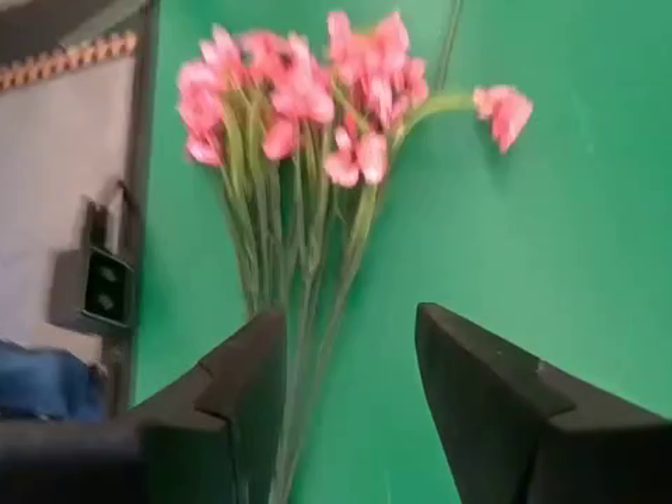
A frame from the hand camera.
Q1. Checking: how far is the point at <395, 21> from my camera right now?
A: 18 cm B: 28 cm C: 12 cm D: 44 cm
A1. B

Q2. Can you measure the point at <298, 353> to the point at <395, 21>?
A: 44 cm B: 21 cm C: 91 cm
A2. B

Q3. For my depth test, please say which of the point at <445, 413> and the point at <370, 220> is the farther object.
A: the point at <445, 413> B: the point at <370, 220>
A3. B

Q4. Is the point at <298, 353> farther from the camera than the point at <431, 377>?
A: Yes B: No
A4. A

